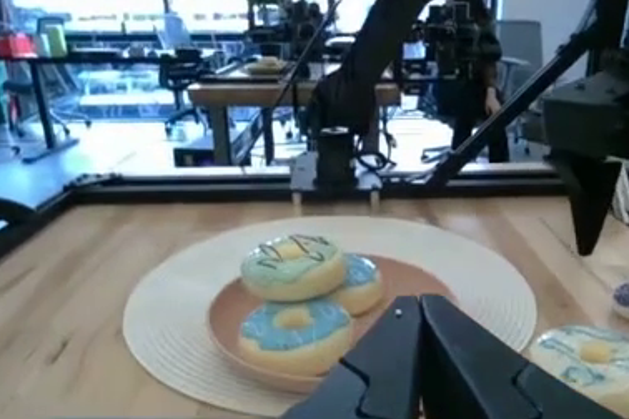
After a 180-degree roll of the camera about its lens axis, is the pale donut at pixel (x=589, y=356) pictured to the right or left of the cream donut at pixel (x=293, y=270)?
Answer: left
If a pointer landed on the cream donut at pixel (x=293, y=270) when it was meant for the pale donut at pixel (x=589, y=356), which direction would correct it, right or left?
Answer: right
